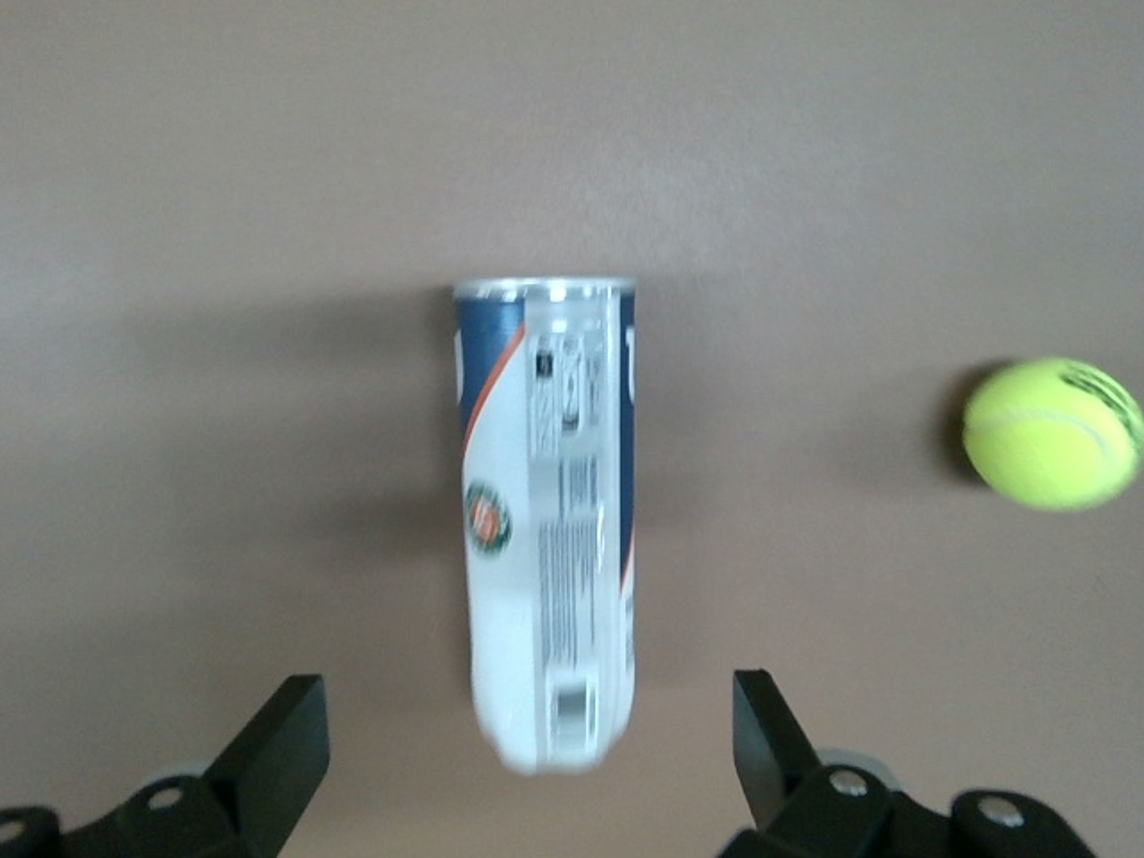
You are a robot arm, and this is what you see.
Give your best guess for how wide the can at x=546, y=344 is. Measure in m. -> 0.065m.
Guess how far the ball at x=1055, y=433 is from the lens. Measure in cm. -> 28.5cm.
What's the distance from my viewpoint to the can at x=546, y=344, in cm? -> 24.2cm.
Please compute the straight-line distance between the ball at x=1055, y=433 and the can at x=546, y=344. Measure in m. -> 0.217m.
